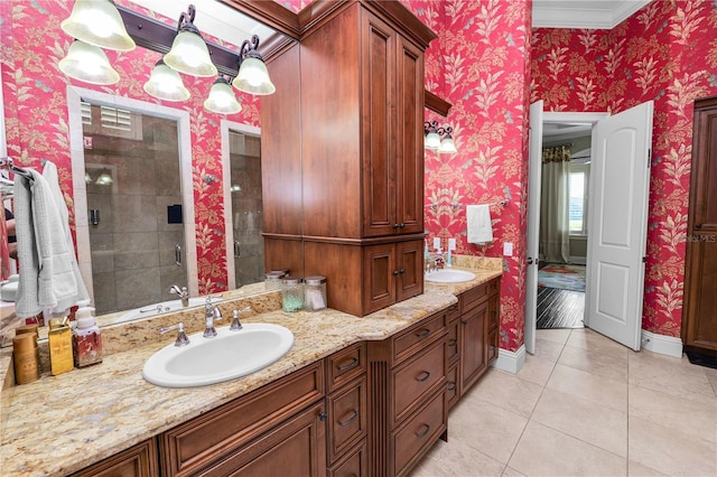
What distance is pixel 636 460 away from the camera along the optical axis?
1.67 meters

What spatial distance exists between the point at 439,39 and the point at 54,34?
2.88m

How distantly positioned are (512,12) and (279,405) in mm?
3127

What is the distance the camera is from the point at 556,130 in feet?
18.8

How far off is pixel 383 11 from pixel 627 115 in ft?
9.33

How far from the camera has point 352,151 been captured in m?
1.44

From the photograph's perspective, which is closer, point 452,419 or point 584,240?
point 452,419

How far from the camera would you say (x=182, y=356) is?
3.64ft

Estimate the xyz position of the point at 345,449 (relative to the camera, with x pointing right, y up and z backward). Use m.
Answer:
(-0.05, -0.83, -1.22)

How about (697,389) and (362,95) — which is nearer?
(362,95)

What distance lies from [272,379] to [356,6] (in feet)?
5.12

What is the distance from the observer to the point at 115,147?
1138 millimetres

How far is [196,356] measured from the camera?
3.81ft

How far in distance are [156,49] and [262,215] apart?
2.69 feet

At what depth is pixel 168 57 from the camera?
1.20 m

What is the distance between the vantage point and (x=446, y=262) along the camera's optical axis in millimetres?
2963

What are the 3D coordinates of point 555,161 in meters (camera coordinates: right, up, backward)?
(4.57, 1.78, -7.21)

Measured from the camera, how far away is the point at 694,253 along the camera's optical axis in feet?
9.01

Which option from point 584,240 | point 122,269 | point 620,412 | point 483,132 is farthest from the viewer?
point 584,240

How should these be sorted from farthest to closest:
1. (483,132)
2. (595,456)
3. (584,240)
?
(584,240)
(483,132)
(595,456)

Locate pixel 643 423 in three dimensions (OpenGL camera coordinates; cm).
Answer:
(179, -117, -195)

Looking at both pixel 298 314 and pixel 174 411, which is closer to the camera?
pixel 174 411

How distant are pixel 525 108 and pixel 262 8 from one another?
6.94 ft
